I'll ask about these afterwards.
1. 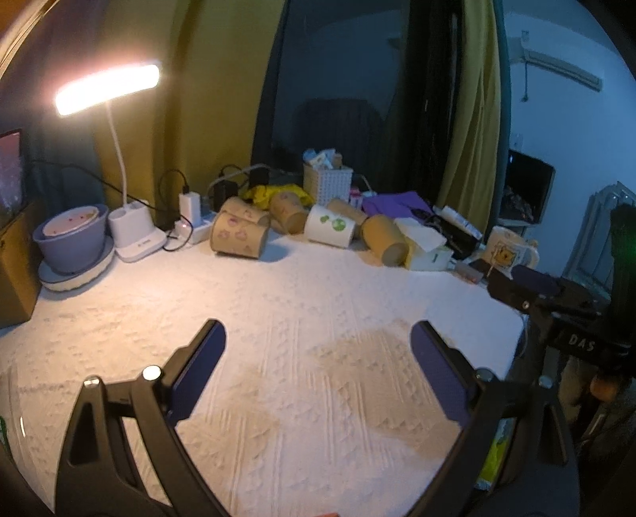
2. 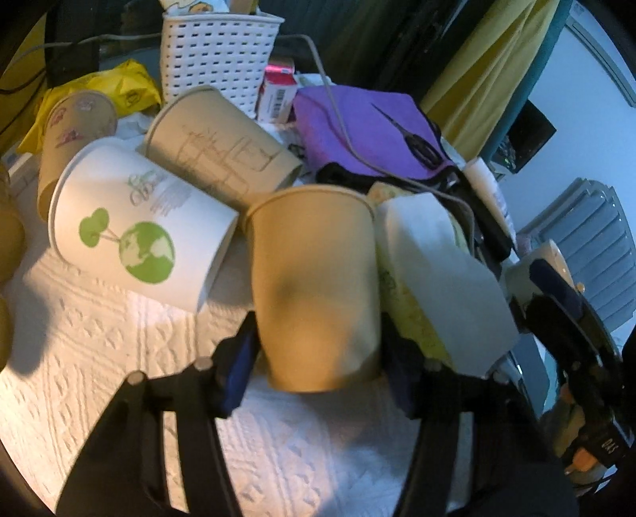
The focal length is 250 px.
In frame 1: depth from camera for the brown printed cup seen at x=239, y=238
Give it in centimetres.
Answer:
I'd say 37.2 centimeters.
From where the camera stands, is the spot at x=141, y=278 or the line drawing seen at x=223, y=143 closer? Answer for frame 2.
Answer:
The spot at x=141, y=278 is nearer.
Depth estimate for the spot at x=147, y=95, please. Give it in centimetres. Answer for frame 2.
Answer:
13.5 centimeters, roughly.
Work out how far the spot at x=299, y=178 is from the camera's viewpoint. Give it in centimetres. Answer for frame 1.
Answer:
64.1 centimeters.
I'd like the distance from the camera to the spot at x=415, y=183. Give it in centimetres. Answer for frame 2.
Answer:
Approximately 21.1 centimeters.
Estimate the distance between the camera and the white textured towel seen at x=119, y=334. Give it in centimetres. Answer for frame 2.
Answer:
The white textured towel seen at x=119, y=334 sits about 9.5 centimeters away.
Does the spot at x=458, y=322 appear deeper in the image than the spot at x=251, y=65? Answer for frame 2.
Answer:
no
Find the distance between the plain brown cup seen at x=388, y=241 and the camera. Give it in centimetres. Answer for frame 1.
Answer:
40.0 centimeters or so.
